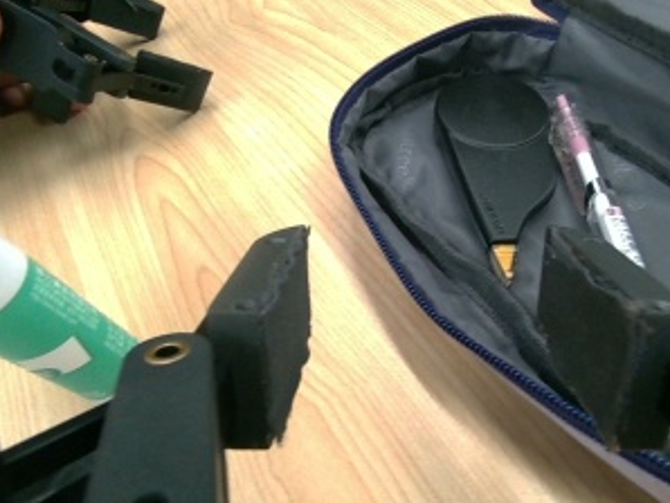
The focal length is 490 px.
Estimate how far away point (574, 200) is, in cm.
18.9
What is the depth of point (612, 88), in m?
0.20
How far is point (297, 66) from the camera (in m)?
0.28
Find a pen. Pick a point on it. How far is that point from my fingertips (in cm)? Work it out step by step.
Where the fingertips would meet: pixel (424, 261), depth ≈ 11.2 cm
Pen: pixel (594, 196), depth ≈ 17.9 cm
Forward = object depth − fingertip depth = 17.9 − 11.2 = 6.7 cm
Right of the fingertips ≈ 6.8 cm
Down from the fingertips ≈ -2.0 cm
Total distance = √(forward² + right² + down²) = √(6.7² + 6.8² + (-2.0)²) = 9.8 cm
